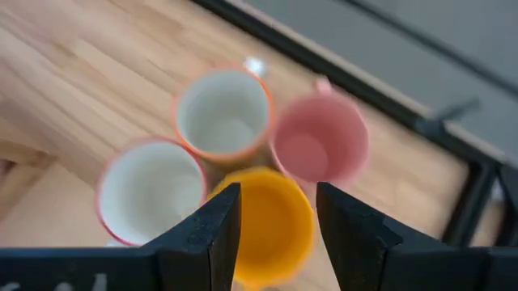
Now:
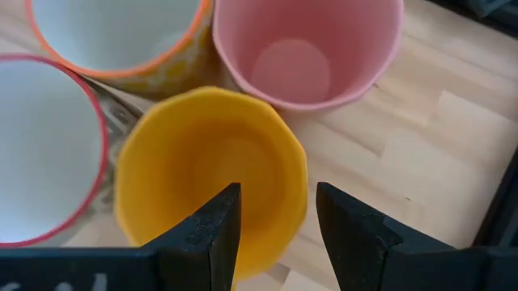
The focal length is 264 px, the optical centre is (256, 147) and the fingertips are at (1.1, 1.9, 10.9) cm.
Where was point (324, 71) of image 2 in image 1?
[324, 158]
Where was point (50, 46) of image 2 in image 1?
[181, 136]
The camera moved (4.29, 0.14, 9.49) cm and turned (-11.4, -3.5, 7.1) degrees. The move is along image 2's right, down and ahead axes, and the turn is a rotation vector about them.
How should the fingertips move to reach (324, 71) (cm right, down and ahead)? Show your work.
Same point in image 1: (324, 158)
Lens distortion: small
Without the rotation = (324, 158) rotated by (11.4, 3.5, -7.1) degrees = (340, 95)
Disparity in y = 95 - 71 = 24 px
Pixels from centre = 95 - 147 = -52 px
Depth = (focal length × move down - pixels from centre × move ahead) / disparity = (264 × 0.14 - (-52) × 9.49) / 24 = (36.96 - (-493.48)) / 24 = 530.44 / 24 = 22.1 cm
Right of the camera = (x - centre x) × depth / focal length = (324 - 256) × 22.1 / 264 = 5.7 cm
Down from the camera = (y - centre y) × depth / focal length = (71 - 147) × 22.1 / 264 = -6.4 cm
Offset = (right, down, depth) - fingertips = (5.7, -6.4, 22.1) - (1.1, 1.9, 10.9) = (4.6, -8.3, 11.2) cm
Between the fingers? no
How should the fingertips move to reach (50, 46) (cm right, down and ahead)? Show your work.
Same point in image 1: (181, 136)
Lens distortion: small
Without the rotation = (181, 136) rotated by (11.4, 3.5, -7.1) degrees = (192, 92)
Disparity in x = 192 - 50 = 142 px
Pixels from centre = 192 - 256 = -64 px
Depth = (focal length × move right - pixels from centre × move ahead) / disparity = (264 × 4.29 - (-64) × 9.49) / 142 = (1132.56 - (-607.36)) / 142 = 1739.92 / 142 = 12.3 cm
Right of the camera = (x - centre x) × depth / focal length = (50 - 256) × 12.3 / 264 = -9.6 cm
Down from the camera = (y - centre y) × depth / focal length = (46 - 147) × 12.3 / 264 = -4.7 cm
Offset = (right, down, depth) - fingertips = (-9.6, -4.7, 12.3) - (1.1, 1.9, 10.9) = (-10.7, -6.6, 1.4) cm
Between the fingers? no
